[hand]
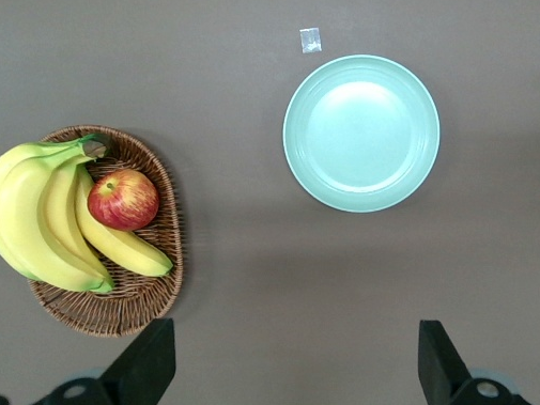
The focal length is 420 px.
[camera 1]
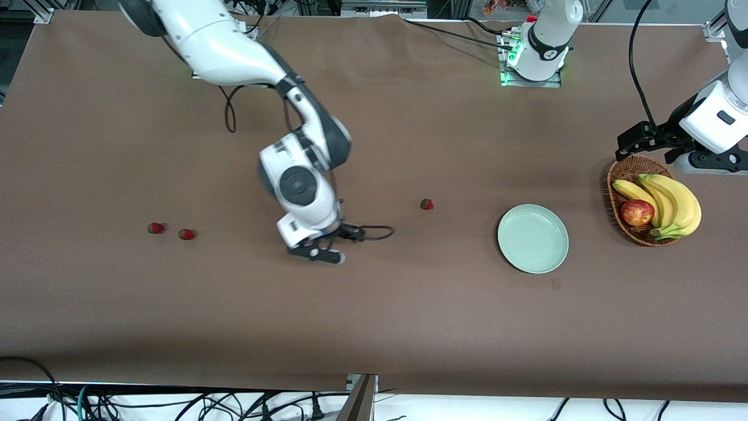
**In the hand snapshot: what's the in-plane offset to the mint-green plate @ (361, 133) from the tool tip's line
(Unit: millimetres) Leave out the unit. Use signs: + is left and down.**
-59, -80

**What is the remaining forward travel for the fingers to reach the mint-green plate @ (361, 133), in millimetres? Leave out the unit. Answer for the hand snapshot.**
385

